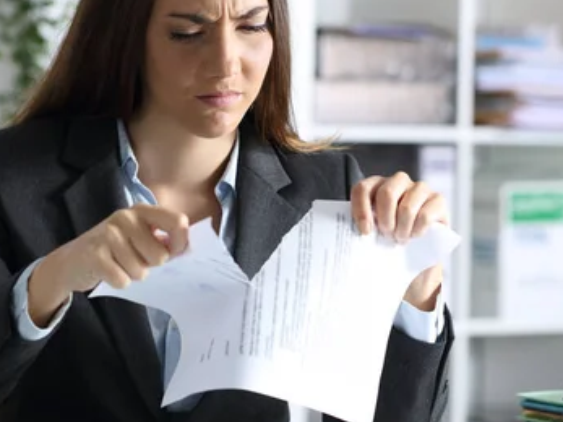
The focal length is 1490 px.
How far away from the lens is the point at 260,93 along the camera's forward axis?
179 centimetres

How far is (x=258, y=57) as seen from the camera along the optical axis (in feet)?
5.39

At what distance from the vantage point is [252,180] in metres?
1.75

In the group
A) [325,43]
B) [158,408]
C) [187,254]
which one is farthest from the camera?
[325,43]

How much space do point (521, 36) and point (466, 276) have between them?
0.57 m

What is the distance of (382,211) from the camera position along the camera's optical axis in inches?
58.0

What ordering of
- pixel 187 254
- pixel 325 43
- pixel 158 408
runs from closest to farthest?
pixel 187 254, pixel 158 408, pixel 325 43

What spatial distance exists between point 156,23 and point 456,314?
71.4 inches

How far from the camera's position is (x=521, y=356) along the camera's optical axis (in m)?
3.72

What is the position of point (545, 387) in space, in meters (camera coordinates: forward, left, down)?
(3.64, -0.64, 0.43)

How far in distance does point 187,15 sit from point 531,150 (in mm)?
2067

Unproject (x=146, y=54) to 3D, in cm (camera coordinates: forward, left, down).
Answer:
(169, 15, -18)

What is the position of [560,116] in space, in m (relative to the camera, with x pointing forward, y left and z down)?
(3.41, -0.64, -0.22)

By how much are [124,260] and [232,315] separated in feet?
0.39

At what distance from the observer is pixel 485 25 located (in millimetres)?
3721

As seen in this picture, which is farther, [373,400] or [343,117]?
[343,117]

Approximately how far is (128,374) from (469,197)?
6.01ft

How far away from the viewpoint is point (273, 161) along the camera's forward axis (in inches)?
70.9

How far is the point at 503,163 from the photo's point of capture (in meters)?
3.57

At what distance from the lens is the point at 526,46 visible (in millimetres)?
3397

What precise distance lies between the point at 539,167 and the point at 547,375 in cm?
51

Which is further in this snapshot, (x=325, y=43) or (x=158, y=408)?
(x=325, y=43)

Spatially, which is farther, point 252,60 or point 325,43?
point 325,43
